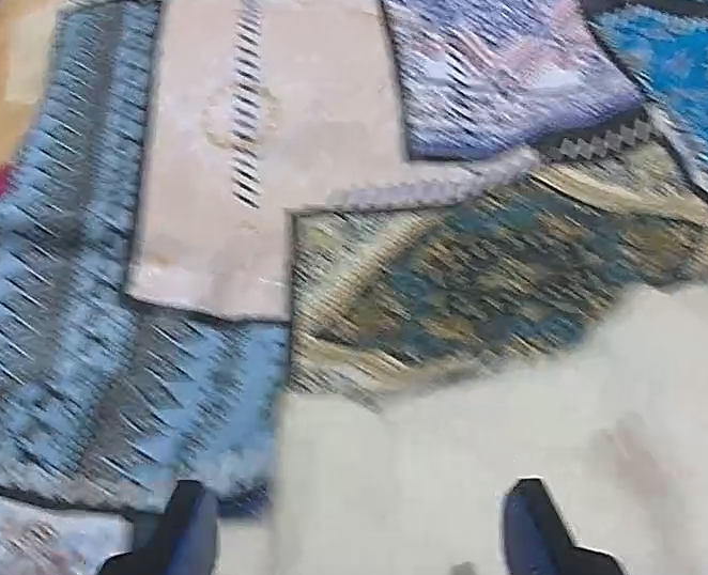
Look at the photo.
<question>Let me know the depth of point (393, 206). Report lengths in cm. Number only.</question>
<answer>39.9</answer>
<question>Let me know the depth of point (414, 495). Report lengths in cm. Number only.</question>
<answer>18.1</answer>
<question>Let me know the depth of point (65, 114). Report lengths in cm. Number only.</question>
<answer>39.0</answer>
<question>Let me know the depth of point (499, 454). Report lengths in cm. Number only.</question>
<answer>19.5</answer>
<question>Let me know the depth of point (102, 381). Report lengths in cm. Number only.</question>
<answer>29.2</answer>
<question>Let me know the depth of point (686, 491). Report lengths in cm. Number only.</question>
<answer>18.2</answer>
